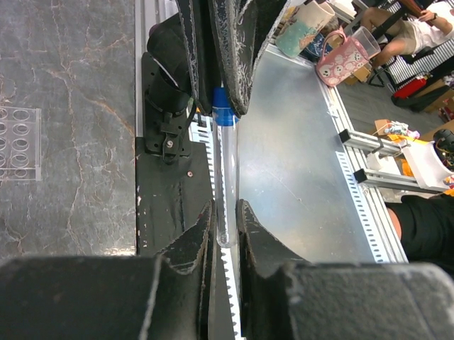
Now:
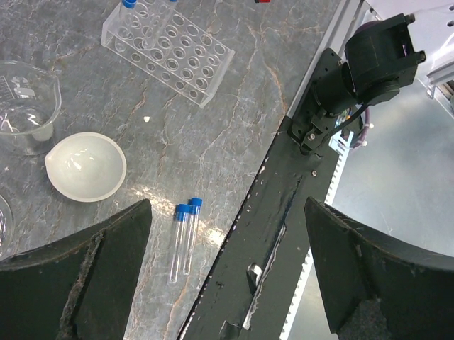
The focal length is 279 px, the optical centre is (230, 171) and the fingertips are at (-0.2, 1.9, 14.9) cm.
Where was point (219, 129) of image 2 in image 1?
[73, 190]
